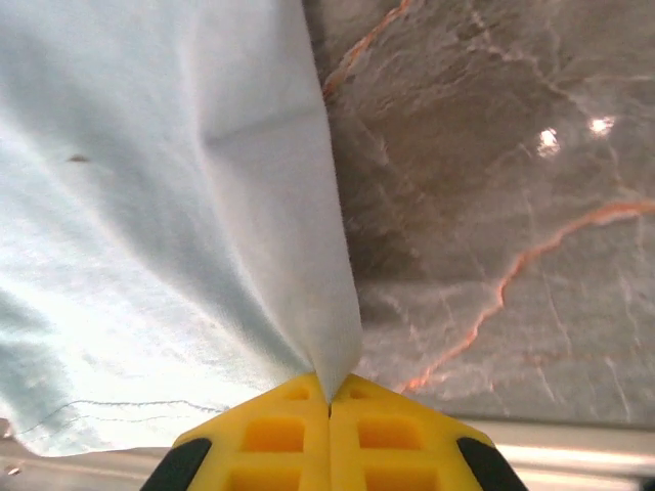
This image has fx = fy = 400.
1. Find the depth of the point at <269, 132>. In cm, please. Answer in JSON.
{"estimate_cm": 8.6}
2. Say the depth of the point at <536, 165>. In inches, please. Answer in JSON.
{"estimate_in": 3.2}
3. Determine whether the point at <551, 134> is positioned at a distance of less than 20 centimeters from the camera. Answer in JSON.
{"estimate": true}
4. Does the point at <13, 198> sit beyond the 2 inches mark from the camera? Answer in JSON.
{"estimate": true}
